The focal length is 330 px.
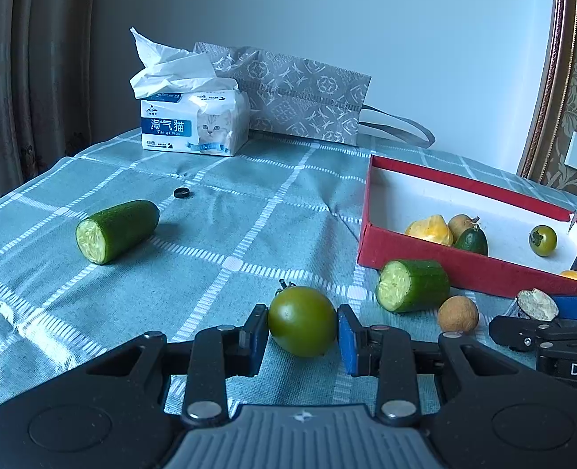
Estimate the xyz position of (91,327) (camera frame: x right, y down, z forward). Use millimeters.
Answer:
(-113, 53, 161)

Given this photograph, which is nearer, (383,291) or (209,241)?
(383,291)

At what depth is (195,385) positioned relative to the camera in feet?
0.225

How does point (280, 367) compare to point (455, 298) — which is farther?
point (455, 298)

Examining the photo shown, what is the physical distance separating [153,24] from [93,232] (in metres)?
0.837

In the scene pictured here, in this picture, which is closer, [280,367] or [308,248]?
[280,367]

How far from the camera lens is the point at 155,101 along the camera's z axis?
38.0cm

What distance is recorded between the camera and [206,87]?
0.389m

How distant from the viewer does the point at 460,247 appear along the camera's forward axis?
229 mm

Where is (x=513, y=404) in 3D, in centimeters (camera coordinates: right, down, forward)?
(4.8, 3.7, 5.2)

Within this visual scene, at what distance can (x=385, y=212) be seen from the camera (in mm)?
325

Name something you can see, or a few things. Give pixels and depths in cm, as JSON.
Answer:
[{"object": "checked tabletop", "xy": [218, 213], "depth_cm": 28.9}, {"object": "green tomato", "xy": [303, 321], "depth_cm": 14.0}, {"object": "red tray", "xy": [461, 268], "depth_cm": 21.9}]

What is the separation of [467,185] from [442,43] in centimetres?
49.0

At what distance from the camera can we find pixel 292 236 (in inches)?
10.59

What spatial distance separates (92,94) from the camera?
0.870m

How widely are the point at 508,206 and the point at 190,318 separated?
394mm

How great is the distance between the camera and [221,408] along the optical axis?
61mm

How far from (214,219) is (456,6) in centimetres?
75.7
